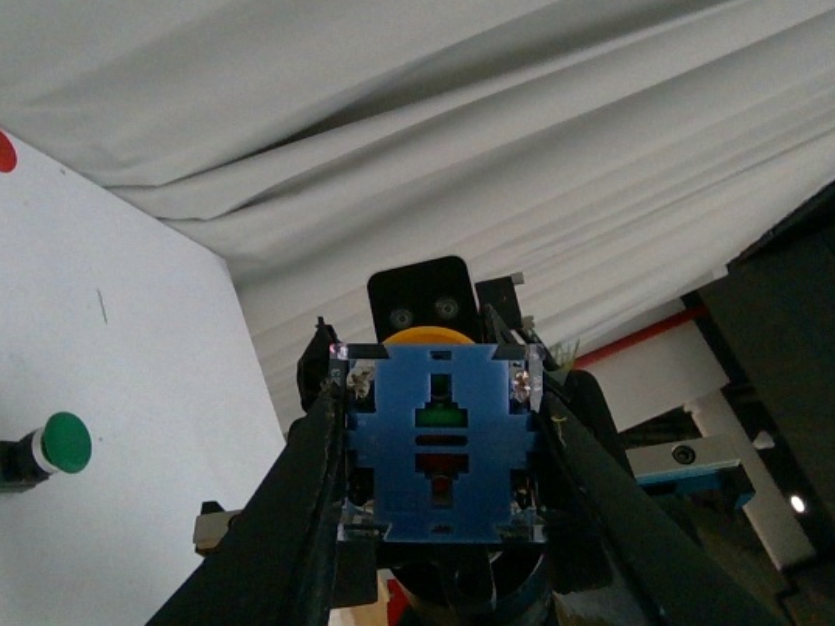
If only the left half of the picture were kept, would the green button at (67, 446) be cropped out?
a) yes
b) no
b) no
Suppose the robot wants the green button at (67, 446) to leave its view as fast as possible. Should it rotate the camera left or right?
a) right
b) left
a) right
